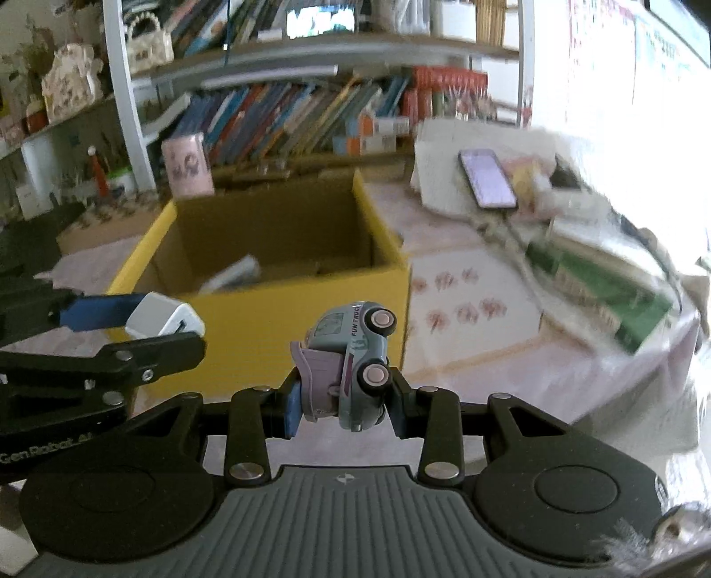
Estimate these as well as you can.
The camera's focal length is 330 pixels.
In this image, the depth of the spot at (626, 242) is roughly 43.1cm.
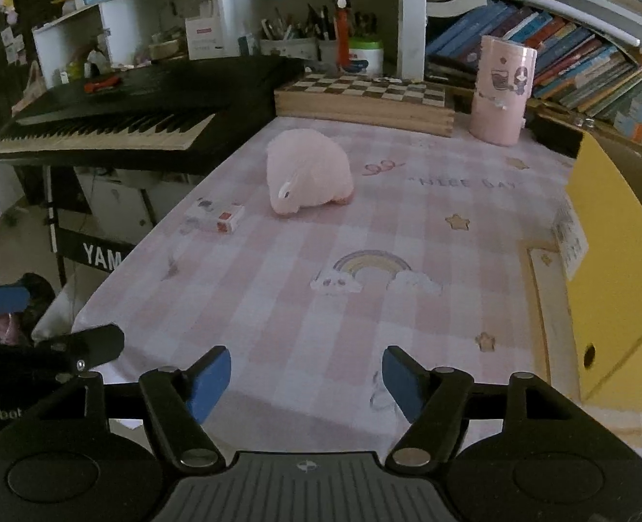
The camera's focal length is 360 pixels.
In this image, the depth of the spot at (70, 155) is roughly 55.1cm.
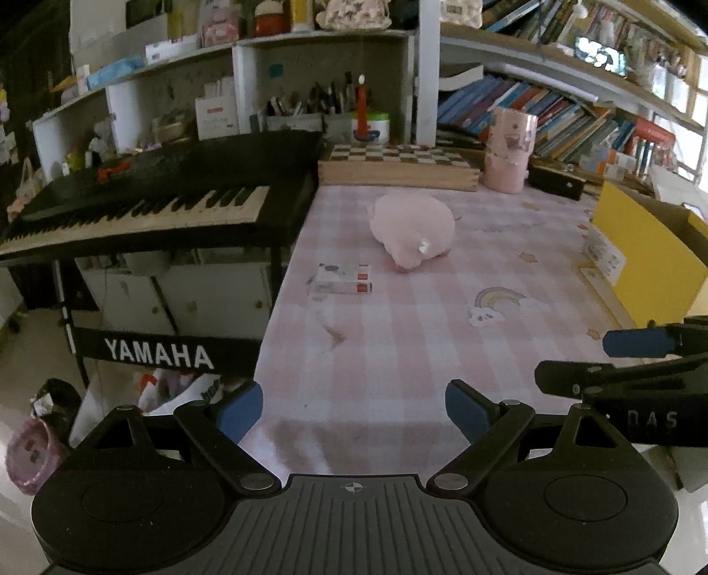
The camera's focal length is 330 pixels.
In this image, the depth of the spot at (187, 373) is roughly 86.3cm.
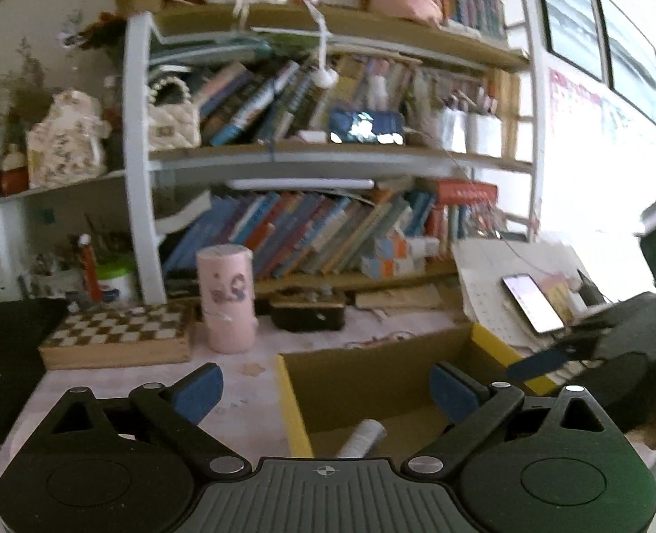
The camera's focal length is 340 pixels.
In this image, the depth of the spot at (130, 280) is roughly 65.3cm.
